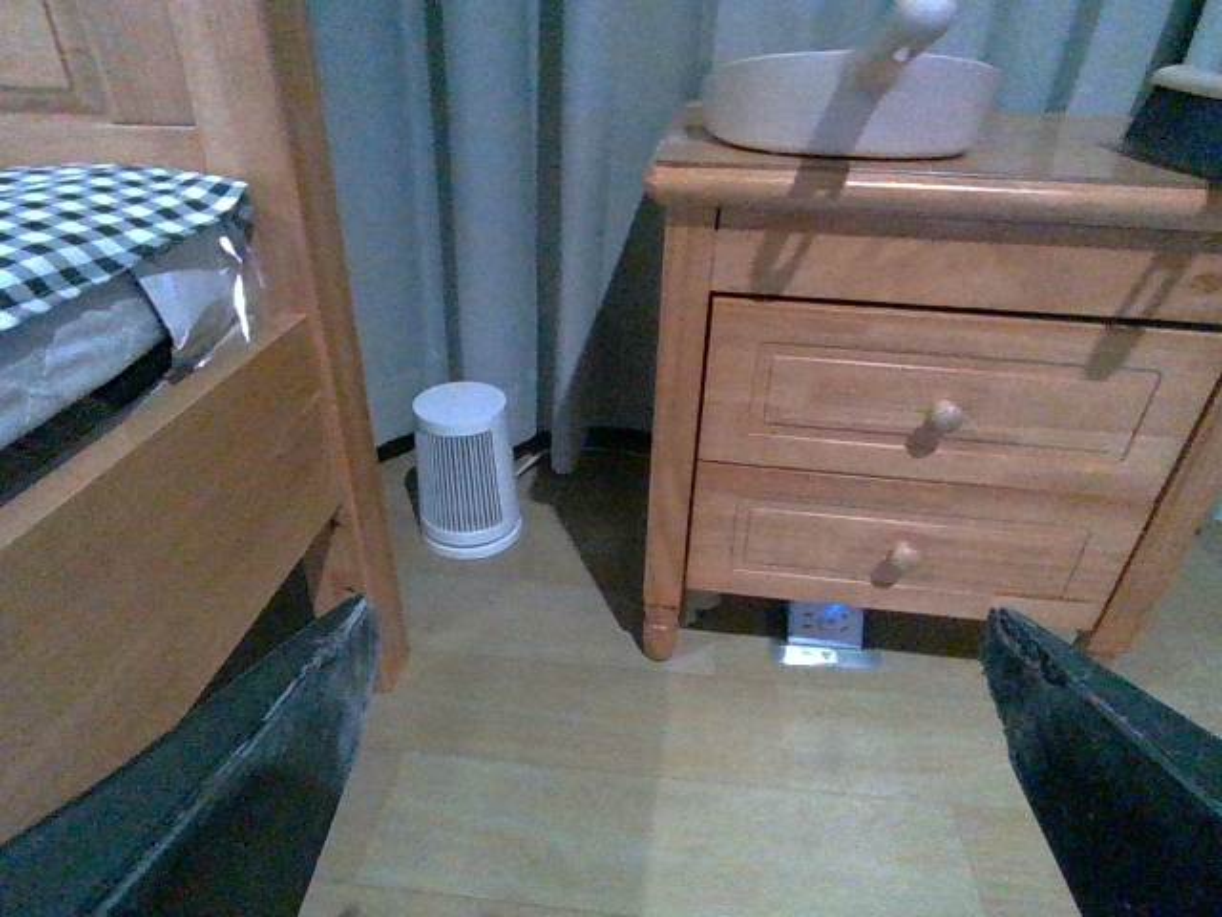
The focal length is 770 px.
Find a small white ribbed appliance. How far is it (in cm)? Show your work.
Location: (466, 470)
Edge pixels: (453, 383), (474, 558)
Size in the image = sqrt((474 - 453)^2 + (558 - 383)^2) = 176 px
Real size: about 22.1 cm
Distance = focal length * real size / size in the image = 770 * 22.1 / 176 = 96.7 cm
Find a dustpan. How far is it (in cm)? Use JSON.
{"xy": [848, 100], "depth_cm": 52.2}
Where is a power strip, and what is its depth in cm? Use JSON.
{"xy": [825, 629], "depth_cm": 78.6}
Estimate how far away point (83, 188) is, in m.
0.436
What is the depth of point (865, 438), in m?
0.626
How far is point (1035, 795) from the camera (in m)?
0.089
